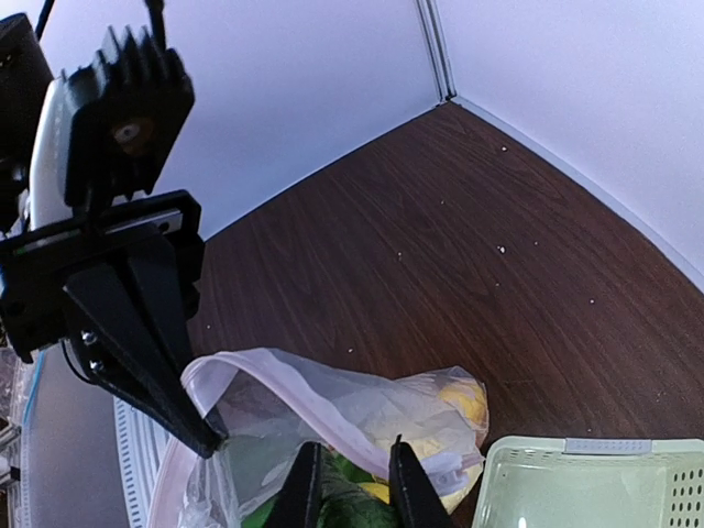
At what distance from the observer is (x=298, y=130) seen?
2.250ft

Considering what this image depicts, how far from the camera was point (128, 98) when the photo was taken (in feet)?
0.235

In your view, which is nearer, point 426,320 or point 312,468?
point 312,468

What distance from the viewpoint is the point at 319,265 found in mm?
553

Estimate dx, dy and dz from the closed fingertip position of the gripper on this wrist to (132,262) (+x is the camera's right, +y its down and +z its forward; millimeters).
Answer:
(-83, -54, 27)

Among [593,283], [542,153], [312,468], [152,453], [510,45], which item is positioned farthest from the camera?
[542,153]

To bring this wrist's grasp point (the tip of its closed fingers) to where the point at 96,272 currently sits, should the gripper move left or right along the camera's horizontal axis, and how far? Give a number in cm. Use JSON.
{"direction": "left", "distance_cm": 9.2}

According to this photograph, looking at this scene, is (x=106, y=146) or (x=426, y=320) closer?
(x=106, y=146)

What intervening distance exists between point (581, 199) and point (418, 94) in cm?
42.9

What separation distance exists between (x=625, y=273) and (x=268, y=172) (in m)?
0.638

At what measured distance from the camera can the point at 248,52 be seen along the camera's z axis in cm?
54.6

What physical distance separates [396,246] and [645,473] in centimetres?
42.9

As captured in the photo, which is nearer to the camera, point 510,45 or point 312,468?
point 312,468

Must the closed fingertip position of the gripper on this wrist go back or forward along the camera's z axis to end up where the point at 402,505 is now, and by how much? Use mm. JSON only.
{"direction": "back", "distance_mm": 26}

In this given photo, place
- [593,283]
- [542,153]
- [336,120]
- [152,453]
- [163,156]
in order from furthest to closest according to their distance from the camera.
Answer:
[336,120] > [542,153] > [152,453] > [593,283] > [163,156]

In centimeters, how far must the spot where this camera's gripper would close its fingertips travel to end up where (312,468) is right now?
2.0

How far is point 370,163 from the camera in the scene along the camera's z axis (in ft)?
2.168

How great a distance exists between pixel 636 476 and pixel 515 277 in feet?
0.917

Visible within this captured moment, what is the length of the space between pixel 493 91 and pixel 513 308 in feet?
1.398

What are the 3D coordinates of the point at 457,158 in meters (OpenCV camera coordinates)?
(0.167, -0.173, 0.598)

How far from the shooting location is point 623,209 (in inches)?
17.31

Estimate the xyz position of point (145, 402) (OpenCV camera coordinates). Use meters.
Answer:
(-0.082, 0.054, 0.122)

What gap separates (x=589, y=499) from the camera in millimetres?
263

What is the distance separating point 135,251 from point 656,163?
0.528m

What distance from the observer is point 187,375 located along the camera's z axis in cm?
10.9

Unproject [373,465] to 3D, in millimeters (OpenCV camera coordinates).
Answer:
(5, 62, 102)

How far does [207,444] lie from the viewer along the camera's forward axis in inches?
4.25
